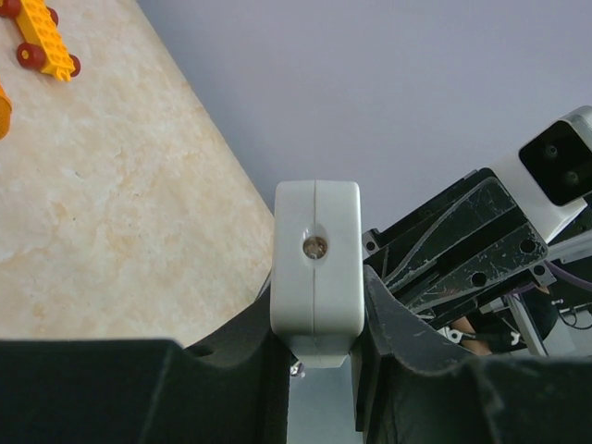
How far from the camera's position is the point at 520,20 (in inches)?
26.47

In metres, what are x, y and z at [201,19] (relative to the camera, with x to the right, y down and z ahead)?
(-0.184, -0.396, 0.795)

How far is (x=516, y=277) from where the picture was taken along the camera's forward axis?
0.231 metres

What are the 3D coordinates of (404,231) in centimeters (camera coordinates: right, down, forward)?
(7.1, 0.6, 25.6)

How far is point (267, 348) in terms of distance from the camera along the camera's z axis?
76 millimetres

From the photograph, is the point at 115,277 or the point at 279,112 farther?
the point at 279,112

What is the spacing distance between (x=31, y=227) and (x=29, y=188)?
0.142ft

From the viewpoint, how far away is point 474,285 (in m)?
0.211

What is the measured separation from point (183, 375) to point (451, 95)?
82.1 centimetres

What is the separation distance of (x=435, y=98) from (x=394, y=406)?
783mm

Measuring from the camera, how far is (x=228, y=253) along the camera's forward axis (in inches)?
26.50

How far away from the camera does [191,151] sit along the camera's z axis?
704 mm

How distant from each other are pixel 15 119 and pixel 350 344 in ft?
1.584

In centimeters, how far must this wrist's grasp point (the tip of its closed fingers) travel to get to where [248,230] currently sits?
62.3

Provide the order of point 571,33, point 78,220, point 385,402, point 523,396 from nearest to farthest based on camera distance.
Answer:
point 523,396 → point 385,402 → point 78,220 → point 571,33

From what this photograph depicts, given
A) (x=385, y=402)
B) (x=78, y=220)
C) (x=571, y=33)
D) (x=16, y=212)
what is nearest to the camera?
(x=385, y=402)

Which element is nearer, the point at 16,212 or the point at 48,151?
the point at 16,212

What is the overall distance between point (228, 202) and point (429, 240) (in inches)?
22.25

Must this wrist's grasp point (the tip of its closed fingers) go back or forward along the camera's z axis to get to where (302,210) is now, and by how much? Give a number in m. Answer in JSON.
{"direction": "back", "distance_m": 0.057}

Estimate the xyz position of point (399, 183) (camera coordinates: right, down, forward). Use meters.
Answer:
(0.223, -0.083, 0.848)

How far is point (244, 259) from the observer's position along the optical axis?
0.710m

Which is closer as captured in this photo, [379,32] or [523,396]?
[523,396]

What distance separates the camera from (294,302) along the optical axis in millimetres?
86

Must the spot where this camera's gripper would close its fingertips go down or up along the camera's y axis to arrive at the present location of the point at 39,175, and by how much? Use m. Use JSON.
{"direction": "up", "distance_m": 0.068}

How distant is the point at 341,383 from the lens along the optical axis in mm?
824

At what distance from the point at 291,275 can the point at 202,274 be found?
20.88 inches

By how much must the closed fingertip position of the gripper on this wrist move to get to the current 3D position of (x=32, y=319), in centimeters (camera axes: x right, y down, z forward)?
(-24.7, 6.8, 22.5)
